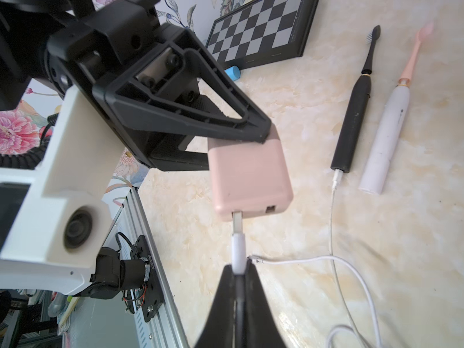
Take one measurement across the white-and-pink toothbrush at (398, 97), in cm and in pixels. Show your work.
True size ~ 22.2 cm
Endpoints: (368, 192), (421, 28)
Size in pixels = sqrt((421 - 368)**2 + (192 - 28)**2) = 172 px
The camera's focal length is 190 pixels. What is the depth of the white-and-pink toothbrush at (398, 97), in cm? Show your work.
Distance from the camera = focal length * true size / size in pixels = 190 * 22.2 / 172 = 24.5 cm
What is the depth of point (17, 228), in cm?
7.4
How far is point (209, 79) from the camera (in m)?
0.118
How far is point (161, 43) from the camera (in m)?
0.110
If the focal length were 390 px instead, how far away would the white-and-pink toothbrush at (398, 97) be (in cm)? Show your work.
Distance from the camera = focal length * true size / size in pixels = 390 * 22.2 / 172 = 50.3 cm
